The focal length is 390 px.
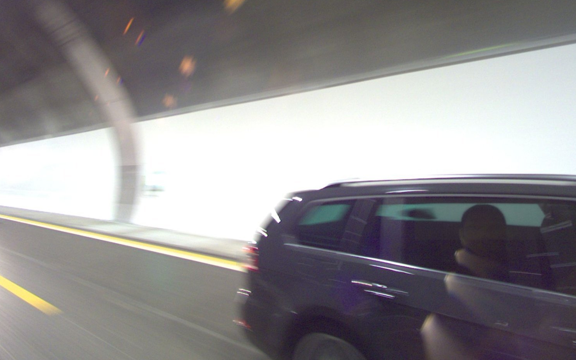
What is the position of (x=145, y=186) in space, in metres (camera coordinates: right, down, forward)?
(-4.31, 0.19, 11.43)

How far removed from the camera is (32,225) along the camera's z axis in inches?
442

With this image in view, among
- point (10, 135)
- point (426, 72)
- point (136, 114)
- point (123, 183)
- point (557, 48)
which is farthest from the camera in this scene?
point (10, 135)

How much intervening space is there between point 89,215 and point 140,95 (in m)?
5.27

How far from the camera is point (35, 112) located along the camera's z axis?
50.0 ft

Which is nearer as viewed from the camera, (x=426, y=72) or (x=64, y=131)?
(x=426, y=72)

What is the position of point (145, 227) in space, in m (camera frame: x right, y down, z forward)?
(-3.83, 1.24, 10.26)

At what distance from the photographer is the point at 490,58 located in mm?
5487

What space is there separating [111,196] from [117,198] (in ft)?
1.02

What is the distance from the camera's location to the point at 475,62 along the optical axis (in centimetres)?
560

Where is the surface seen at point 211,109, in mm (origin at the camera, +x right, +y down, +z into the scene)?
(-1854, -1643, 9168)

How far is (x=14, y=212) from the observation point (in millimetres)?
14948

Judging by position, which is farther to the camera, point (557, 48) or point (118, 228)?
point (118, 228)

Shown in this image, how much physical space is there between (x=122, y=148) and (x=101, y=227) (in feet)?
9.67

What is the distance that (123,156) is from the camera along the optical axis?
12.2 m

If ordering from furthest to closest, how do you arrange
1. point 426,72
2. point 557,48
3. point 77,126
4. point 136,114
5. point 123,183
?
1. point 77,126
2. point 123,183
3. point 136,114
4. point 426,72
5. point 557,48

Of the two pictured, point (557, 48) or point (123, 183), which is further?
point (123, 183)

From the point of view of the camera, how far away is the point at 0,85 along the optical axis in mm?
15181

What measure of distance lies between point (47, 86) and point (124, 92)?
456 cm

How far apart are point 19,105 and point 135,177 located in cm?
809

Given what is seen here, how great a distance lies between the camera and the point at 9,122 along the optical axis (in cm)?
1739

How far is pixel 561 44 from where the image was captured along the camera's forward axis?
499cm

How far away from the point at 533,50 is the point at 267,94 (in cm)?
461
